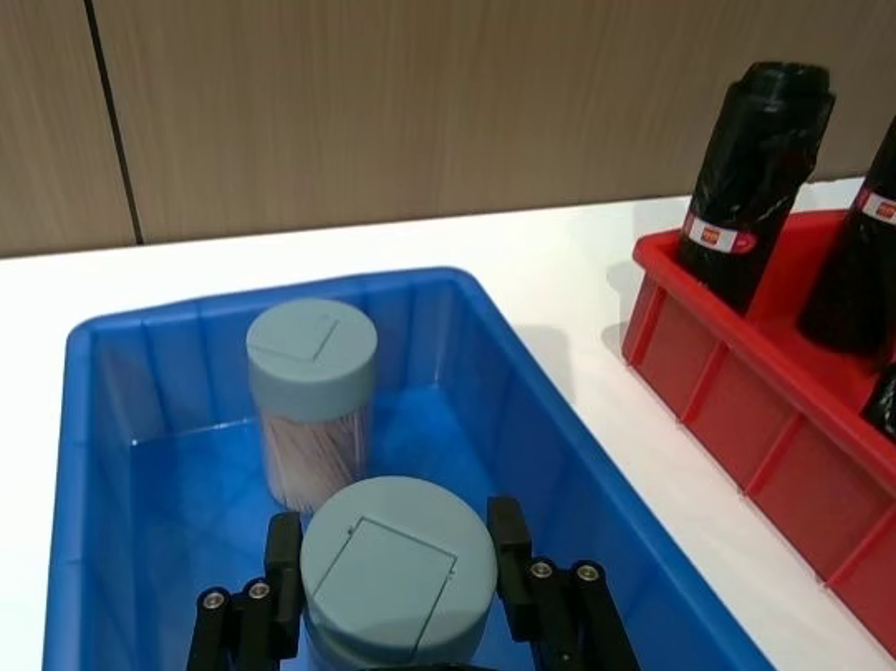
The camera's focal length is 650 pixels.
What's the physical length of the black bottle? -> roughly 103 mm
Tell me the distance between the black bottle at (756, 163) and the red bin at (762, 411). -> roughly 106 mm
